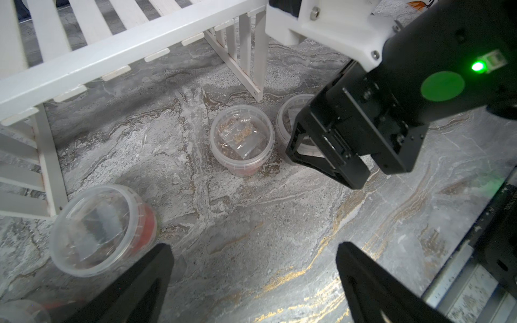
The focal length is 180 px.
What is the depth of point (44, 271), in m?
0.193
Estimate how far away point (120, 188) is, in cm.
16.2
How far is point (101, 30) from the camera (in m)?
0.146
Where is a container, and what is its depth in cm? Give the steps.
Position in the image: (105, 227)
Edges: (77, 195), (120, 263)
Size in the image = √((120 - 77)² + (263 - 195)²) = 80 px
True size ≈ 7.0 cm
Depth = focal length × true size / size in the image = 180 × 7.0 / 80 = 15.8 cm
